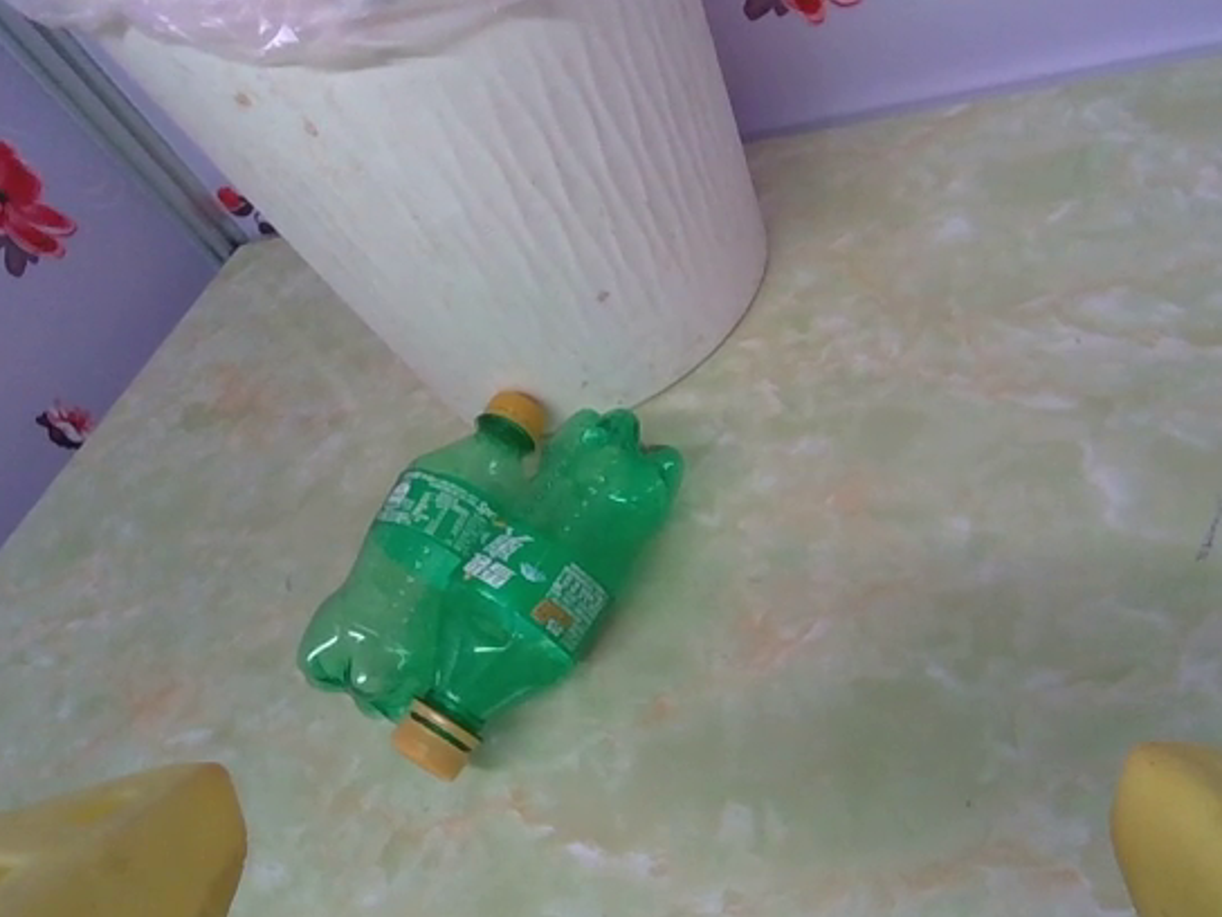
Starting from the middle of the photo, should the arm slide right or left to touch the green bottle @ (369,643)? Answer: Left
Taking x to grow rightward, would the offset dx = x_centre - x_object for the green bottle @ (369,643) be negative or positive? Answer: Positive
